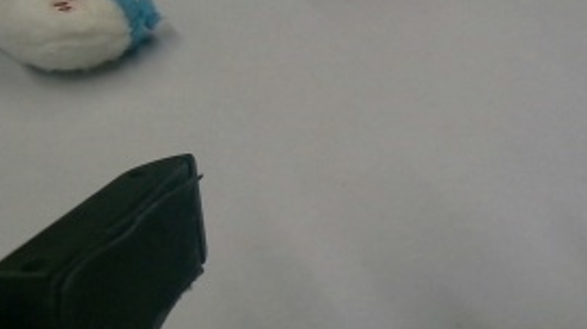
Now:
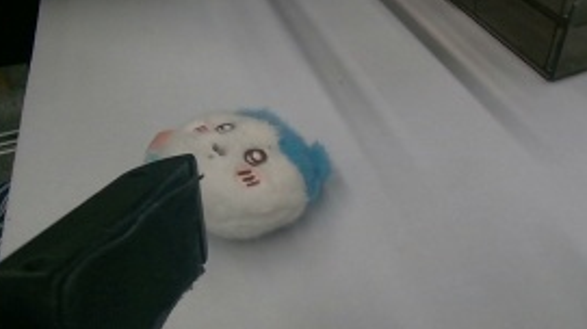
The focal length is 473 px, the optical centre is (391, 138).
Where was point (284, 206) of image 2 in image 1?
[103, 30]
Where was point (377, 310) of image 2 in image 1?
[198, 108]
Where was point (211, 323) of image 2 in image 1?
[39, 133]
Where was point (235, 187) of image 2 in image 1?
[50, 13]
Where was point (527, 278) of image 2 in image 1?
[334, 76]
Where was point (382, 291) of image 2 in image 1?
[204, 96]
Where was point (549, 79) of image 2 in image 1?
out of view
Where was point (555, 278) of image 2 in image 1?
[358, 74]
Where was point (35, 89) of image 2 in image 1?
out of view
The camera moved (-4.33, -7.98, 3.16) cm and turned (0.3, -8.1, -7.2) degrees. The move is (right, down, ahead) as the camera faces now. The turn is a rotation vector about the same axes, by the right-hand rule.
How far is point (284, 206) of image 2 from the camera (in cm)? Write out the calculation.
Same point in image 1: (103, 30)
Lens distortion: small
Corrected for the turn = (103, 30) rotated by (-0.3, 8.1, 7.2) degrees = (202, 11)
Parallax in y = 11 - 206 = -195 px
Pixels from centre = 11 - 138 = -127 px
Depth = (focal length × move down - pixels from centre × move ahead) / parallax = (473 × (-7.98) - (-127) × 3.16) / (-195) = (-3774.54 - (-401.32)) / (-195) = -3373.22 / (-195) = 17.3 cm
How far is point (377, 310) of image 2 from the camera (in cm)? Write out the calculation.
Same point in image 1: (198, 108)
Lens distortion: small
Corrected for the turn = (198, 108) rotated by (-0.3, 8.1, 7.2) degrees = (277, 93)
Parallax in y = 93 - 310 = -217 px
Pixels from centre = 93 - 138 = -45 px
Depth = (focal length × move down - pixels from centre × move ahead) / parallax = (473 × (-7.98) - (-45) × 3.16) / (-217) = (-3774.54 - (-142.2)) / (-217) = -3632.34 / (-217) = 16.7 cm
